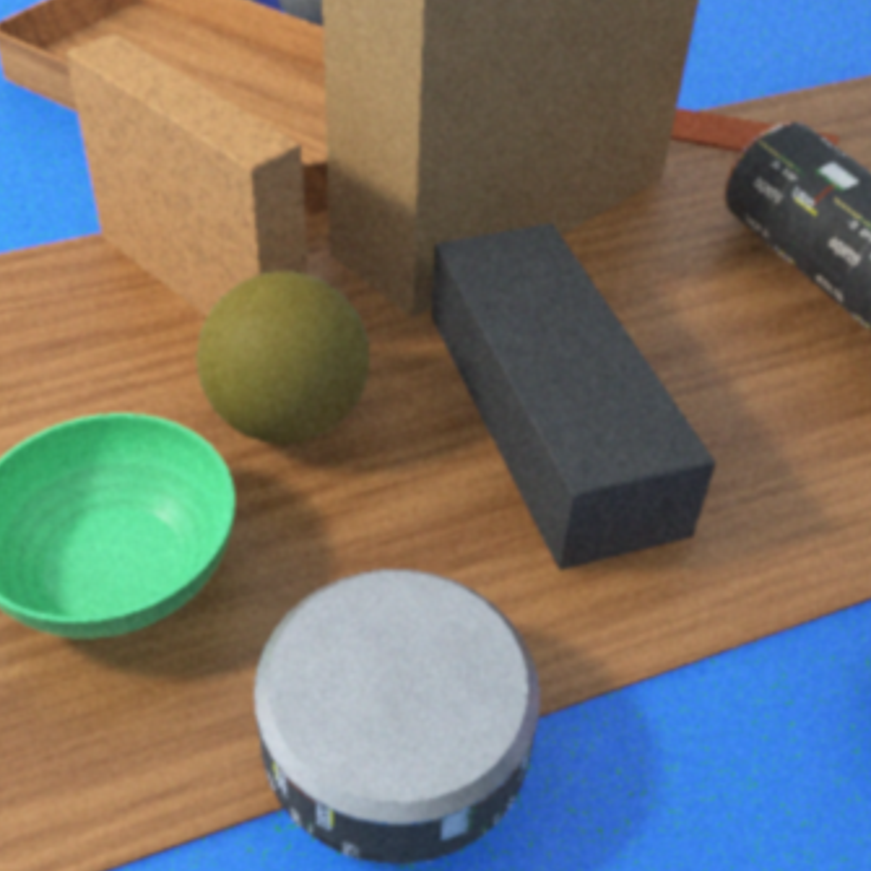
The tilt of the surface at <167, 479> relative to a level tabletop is 46°.
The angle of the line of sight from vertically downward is 43°.
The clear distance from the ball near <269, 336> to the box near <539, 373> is 0.042 meters.
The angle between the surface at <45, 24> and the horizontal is 90°.
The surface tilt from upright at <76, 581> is 90°.
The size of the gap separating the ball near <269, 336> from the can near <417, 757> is 0.071 meters.
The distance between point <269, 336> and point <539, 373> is 0.101 meters.
